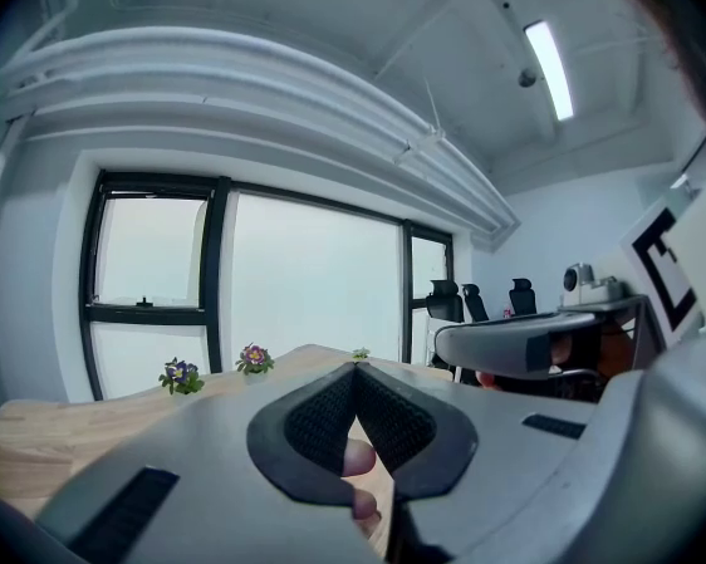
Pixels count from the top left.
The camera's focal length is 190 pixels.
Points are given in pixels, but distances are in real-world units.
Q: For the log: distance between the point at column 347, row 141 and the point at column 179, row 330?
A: 62.8 inches
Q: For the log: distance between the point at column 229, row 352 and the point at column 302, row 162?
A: 52.0 inches
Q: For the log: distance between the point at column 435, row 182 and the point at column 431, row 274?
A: 42.8 inches
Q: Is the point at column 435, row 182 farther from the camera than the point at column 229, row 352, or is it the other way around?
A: The point at column 435, row 182
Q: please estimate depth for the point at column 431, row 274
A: 86.3 inches
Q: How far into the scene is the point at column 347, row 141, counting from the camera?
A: 40.1 inches
